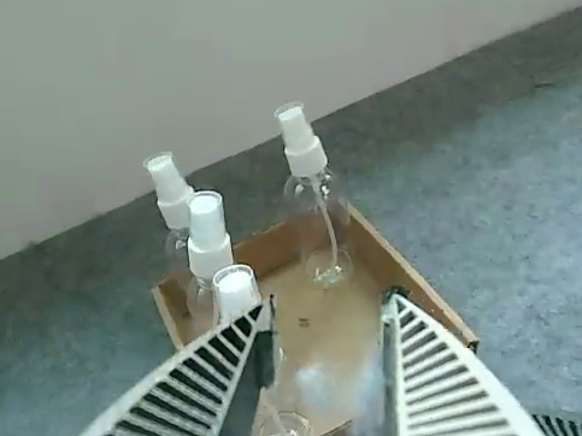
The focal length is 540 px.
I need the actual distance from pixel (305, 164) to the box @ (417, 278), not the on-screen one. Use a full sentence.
The distance separating pixel (305, 164) and the box @ (417, 278) is roughly 0.100 m.
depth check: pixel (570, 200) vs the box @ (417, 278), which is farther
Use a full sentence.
For pixel (570, 200) versus the box @ (417, 278), the deeper object is pixel (570, 200).
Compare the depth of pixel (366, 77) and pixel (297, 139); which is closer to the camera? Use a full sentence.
Of the two, pixel (366, 77) and pixel (297, 139), the one nearest the camera is pixel (297, 139).
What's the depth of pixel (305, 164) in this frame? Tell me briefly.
Looking through the camera, pixel (305, 164) is about 0.322 m away.
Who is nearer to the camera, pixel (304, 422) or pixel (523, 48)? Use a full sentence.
In this photo, of pixel (304, 422) and pixel (523, 48), the one closer to the camera is pixel (304, 422).
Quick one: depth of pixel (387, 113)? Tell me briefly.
The range from the camera to pixel (387, 113) is 0.541 m.
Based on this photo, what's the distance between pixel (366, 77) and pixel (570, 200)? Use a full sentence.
The actual distance between pixel (366, 77) and pixel (570, 200) is close to 0.232 m.
